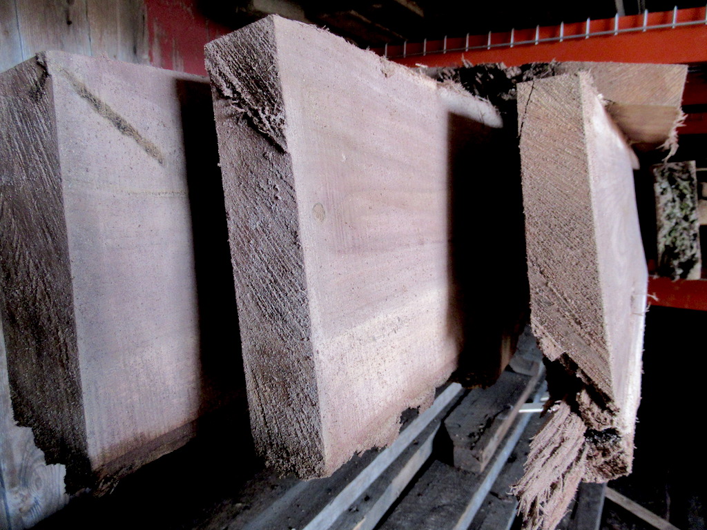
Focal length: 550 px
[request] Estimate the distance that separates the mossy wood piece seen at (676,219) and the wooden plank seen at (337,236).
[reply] around 67.3 centimeters
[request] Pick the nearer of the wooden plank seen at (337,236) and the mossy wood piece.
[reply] the wooden plank
